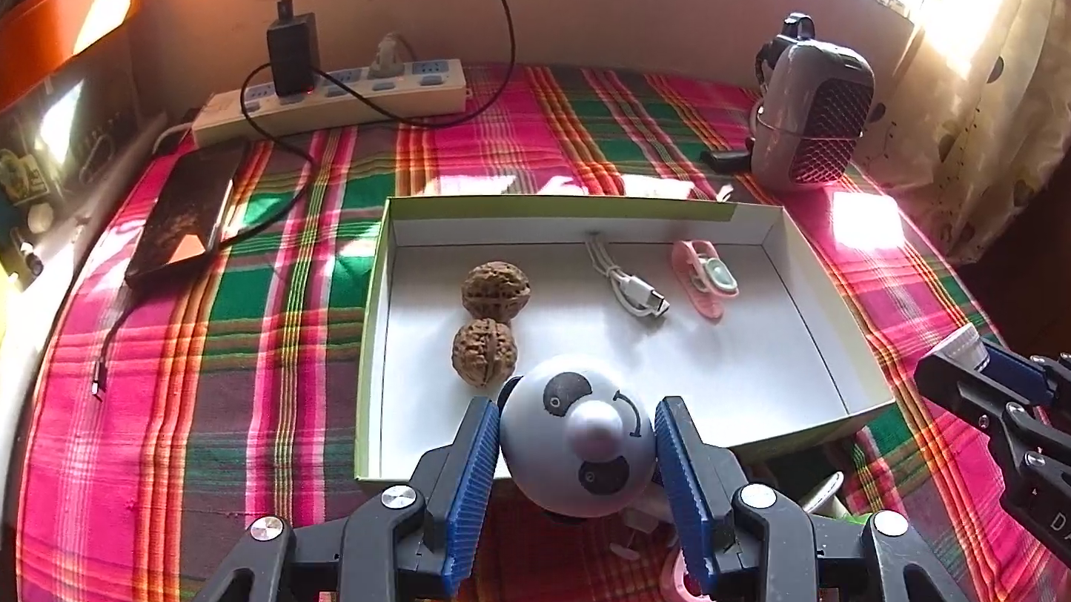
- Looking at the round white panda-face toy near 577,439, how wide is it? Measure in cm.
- 3.9 cm
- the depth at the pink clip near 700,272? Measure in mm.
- 241 mm
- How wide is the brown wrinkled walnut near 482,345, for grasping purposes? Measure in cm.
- 2.7 cm
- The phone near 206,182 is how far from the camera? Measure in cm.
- 24.6 cm
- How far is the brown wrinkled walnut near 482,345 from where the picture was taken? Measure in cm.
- 18.4 cm
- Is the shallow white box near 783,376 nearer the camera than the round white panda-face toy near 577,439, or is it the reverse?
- the round white panda-face toy
